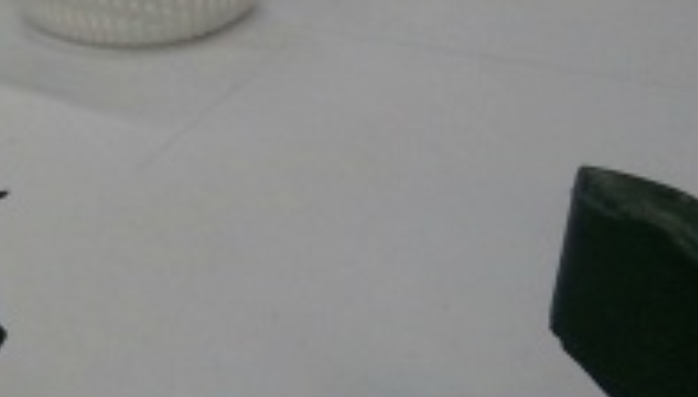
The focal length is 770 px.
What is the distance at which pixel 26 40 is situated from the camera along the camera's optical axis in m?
0.347

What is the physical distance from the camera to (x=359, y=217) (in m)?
0.241

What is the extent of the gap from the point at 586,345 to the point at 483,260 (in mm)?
126

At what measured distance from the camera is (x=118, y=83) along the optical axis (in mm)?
312

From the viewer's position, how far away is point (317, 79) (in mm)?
318

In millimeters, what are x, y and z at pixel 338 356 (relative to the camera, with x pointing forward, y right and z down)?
(194, -3, 39)

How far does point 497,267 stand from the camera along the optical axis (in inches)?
8.84

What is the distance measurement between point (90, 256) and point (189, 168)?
0.054m

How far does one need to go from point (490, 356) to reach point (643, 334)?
0.109 m

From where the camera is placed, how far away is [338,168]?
26.4 cm

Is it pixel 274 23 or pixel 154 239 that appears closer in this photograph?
pixel 154 239

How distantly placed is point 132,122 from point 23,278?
0.092 metres

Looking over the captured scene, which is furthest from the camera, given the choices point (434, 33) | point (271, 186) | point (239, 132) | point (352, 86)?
point (434, 33)

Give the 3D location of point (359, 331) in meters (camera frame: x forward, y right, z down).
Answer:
(0.202, 0.002, 0.034)

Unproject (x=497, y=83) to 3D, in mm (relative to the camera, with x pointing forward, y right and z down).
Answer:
(315, 56, -45)

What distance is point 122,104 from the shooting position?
0.973 feet

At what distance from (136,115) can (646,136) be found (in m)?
0.183

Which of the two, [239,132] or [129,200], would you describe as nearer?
[129,200]

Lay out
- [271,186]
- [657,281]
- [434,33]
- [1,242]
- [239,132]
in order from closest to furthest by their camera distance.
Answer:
[657,281]
[1,242]
[271,186]
[239,132]
[434,33]

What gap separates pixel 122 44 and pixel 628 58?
21.3cm

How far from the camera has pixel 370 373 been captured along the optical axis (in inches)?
7.51

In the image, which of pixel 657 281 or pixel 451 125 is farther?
pixel 451 125

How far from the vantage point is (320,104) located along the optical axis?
0.981 ft
